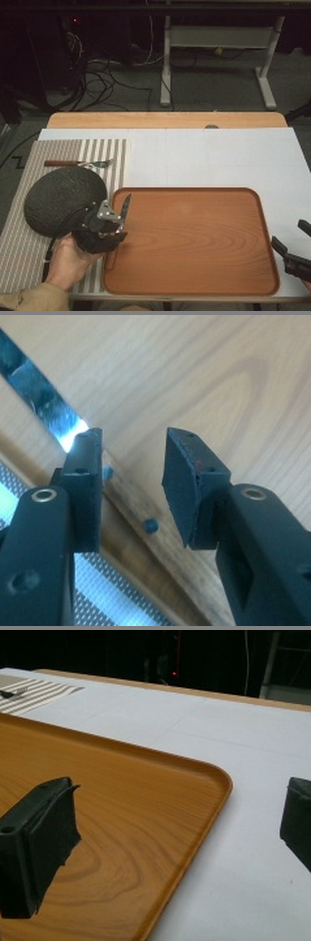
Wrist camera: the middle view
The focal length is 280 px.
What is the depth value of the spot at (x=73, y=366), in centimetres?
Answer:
14.6 centimetres
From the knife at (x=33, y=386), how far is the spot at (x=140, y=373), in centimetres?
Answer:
5.6 centimetres
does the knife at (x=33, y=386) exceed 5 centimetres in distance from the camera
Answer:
Yes
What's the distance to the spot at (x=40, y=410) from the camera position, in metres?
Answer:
0.133 metres
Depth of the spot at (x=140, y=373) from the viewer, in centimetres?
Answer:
15.1 centimetres
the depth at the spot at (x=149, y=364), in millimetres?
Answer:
152 millimetres
